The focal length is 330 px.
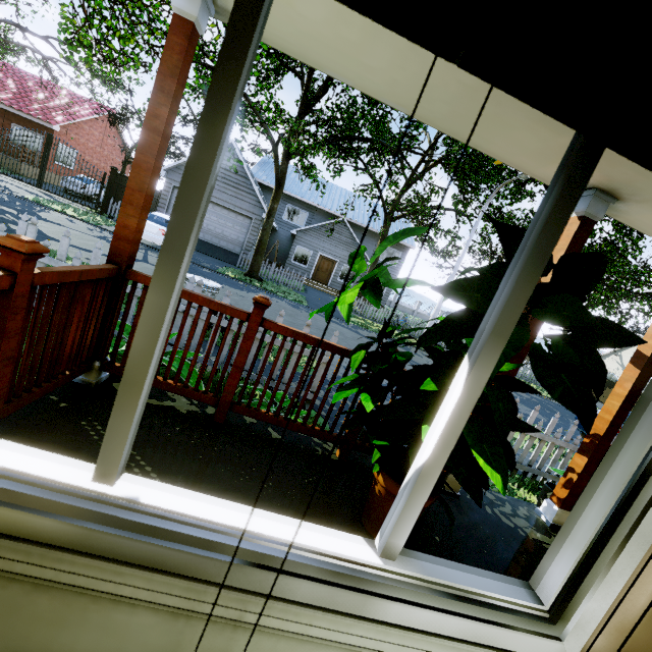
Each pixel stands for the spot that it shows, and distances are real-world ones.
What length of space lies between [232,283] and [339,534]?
13.5 metres

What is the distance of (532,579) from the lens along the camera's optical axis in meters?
0.99

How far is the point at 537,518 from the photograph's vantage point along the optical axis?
3.19 meters

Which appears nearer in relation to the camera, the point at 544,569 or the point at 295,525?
the point at 295,525

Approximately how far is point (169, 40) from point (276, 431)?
2.91m

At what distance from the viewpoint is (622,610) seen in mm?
927

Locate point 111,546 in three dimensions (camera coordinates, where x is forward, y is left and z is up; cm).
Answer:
(73, 48, -50)

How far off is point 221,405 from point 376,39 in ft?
8.77

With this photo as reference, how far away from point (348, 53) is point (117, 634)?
2.88 metres

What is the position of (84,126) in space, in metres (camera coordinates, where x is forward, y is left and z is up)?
(24.00, 17.81, 14.66)

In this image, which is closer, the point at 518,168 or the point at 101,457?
the point at 101,457

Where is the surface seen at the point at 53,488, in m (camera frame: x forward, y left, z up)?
(0.73, 0.61, -0.36)

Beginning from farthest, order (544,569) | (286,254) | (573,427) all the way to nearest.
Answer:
(286,254)
(573,427)
(544,569)

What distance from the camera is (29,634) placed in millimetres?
763

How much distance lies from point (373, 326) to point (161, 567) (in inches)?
672

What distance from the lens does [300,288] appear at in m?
19.7

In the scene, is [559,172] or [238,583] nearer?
[559,172]

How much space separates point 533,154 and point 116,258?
3095 millimetres

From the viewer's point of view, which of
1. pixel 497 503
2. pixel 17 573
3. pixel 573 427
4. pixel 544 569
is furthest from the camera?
pixel 573 427

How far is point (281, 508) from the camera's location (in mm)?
2037

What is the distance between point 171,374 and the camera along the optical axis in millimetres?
4094

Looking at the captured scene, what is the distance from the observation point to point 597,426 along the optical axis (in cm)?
306

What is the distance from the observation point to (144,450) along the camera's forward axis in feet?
6.75
